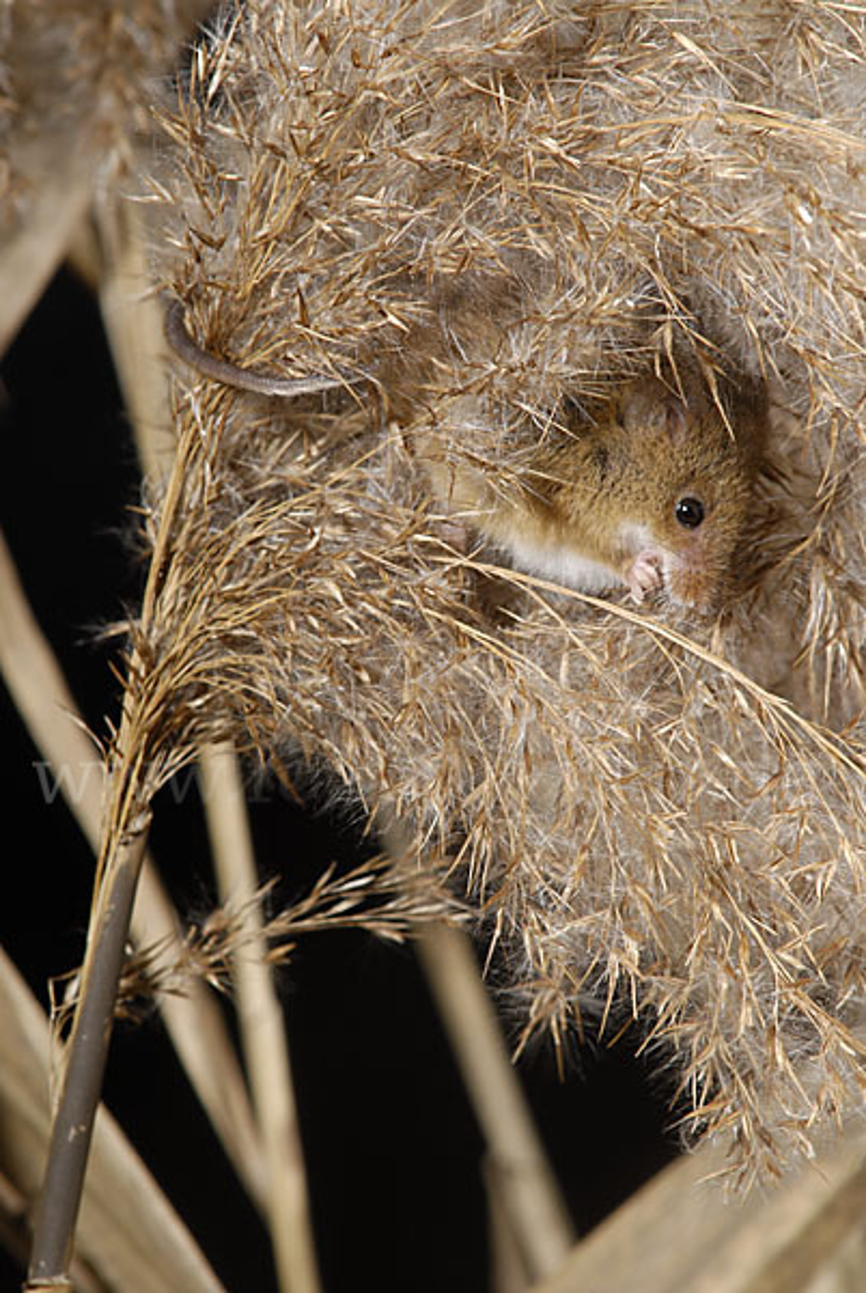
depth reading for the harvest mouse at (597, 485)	17.2 cm
